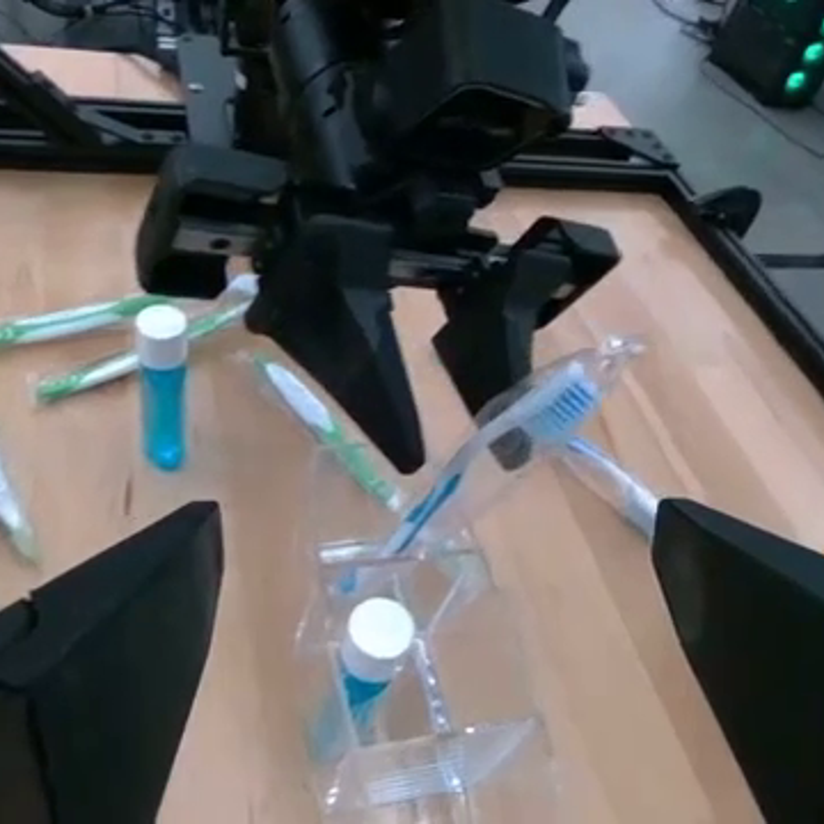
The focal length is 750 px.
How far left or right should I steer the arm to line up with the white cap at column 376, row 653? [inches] From here, 0.5 inches to the left.
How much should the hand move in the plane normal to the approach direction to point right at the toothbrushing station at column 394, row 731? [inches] You'd move 0.2 inches to the left and 7.5 inches down.
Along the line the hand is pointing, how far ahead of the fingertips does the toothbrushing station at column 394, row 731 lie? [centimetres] 15.8 centimetres ahead.
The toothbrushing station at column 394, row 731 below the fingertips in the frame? Yes.
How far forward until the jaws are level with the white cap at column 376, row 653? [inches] 4.2 inches forward.
